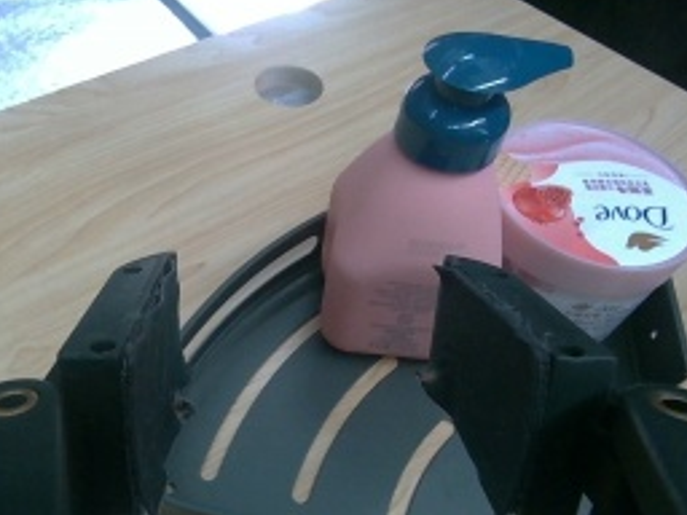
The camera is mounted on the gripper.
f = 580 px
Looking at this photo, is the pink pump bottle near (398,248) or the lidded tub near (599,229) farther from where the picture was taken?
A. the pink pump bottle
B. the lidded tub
B. the lidded tub
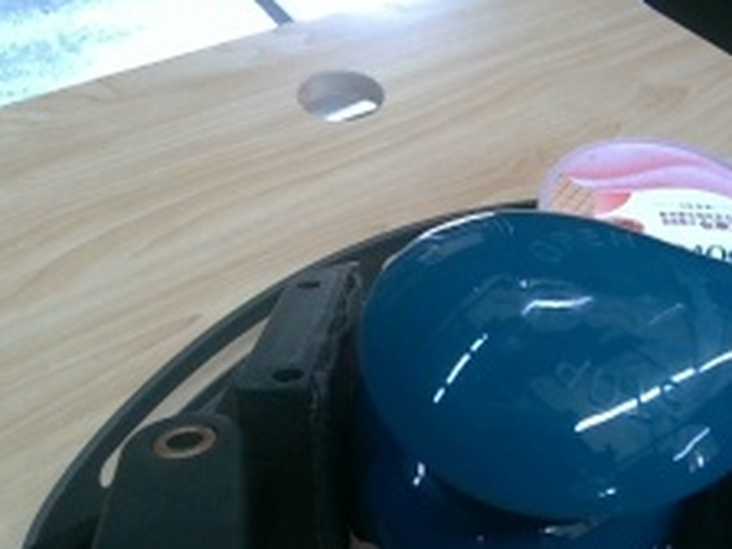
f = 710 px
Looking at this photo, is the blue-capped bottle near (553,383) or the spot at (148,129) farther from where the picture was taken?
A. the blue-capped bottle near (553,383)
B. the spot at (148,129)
B. the spot at (148,129)
